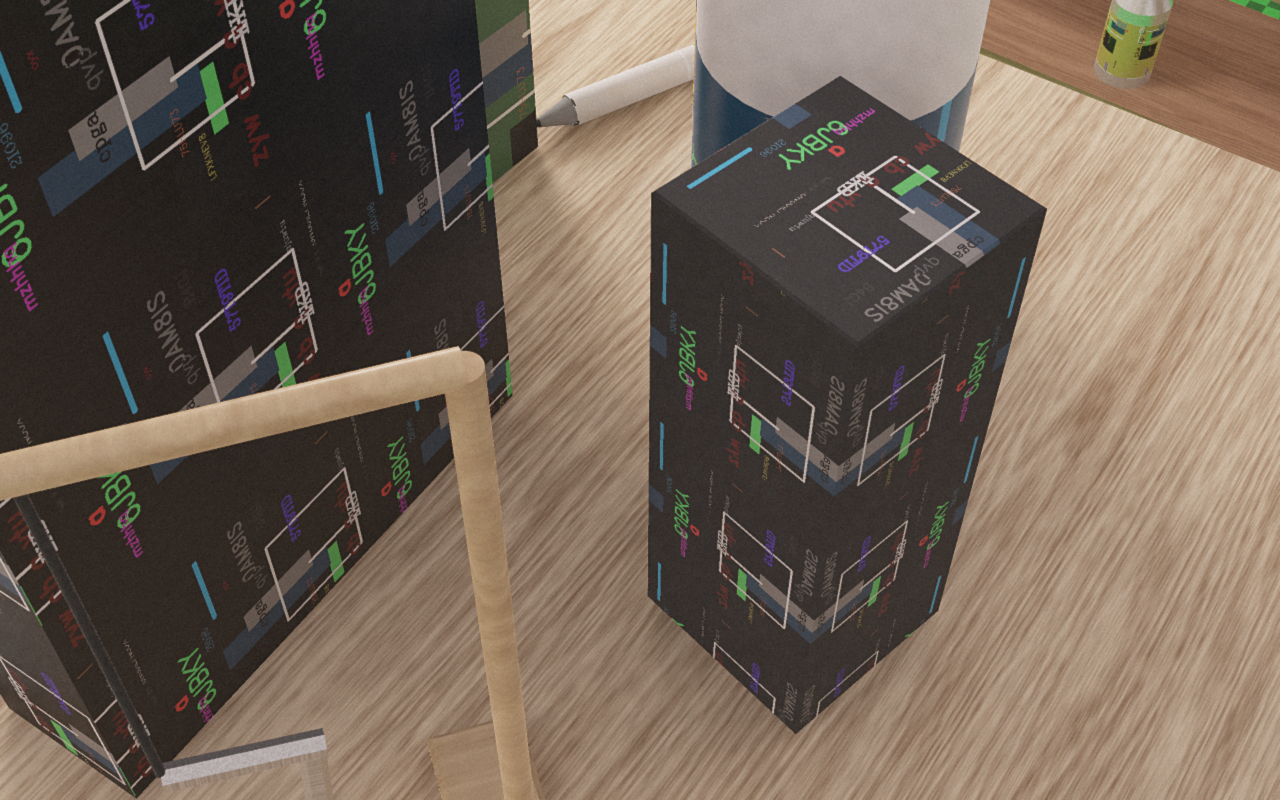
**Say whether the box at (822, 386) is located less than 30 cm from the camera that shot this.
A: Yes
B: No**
B

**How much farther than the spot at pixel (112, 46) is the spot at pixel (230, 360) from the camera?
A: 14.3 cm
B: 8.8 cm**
B

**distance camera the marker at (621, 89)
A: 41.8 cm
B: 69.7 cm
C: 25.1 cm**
B

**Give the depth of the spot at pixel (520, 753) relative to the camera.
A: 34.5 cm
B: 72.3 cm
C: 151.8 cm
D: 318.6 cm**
A

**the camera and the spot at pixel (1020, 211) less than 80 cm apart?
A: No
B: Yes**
B

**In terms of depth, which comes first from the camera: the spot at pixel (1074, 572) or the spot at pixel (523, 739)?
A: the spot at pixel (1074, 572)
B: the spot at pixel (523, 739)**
B

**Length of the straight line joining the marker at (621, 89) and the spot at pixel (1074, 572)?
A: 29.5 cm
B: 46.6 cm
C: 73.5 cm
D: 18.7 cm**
A

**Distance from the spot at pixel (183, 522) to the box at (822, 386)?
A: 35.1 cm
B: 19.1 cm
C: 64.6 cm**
B

